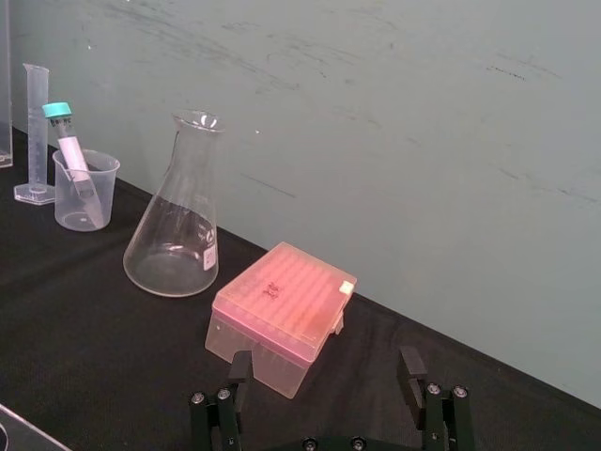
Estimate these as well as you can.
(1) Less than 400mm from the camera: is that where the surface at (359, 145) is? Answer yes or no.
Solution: no
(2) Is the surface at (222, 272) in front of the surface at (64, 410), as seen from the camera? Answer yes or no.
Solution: no
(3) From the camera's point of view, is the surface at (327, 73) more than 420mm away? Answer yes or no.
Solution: yes
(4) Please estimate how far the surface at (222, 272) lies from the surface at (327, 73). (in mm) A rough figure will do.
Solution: about 394mm
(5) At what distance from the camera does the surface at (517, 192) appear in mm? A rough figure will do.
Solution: about 558mm
